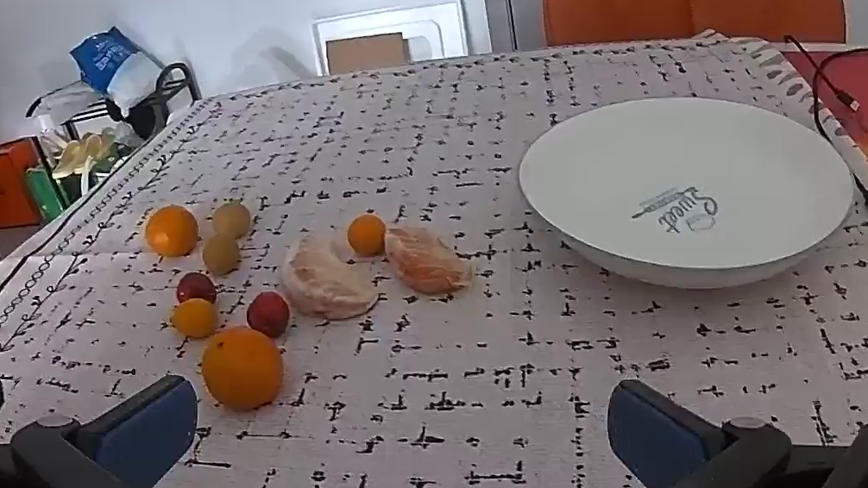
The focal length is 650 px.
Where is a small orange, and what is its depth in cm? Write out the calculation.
Pixel: (243, 366)
Edges: (229, 329), (256, 409)
Size in pixels = √((256 - 229)² + (409 - 329)²) = 84 px
Real size ≈ 4.1 cm
Depth = focal length · real size / size in pixels = 650 · 4.1 / 84 = 31.7 cm
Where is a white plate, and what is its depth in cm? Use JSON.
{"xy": [694, 194], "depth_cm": 38.1}
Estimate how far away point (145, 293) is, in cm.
41.8
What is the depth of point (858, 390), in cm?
23.1
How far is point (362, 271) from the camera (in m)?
0.39
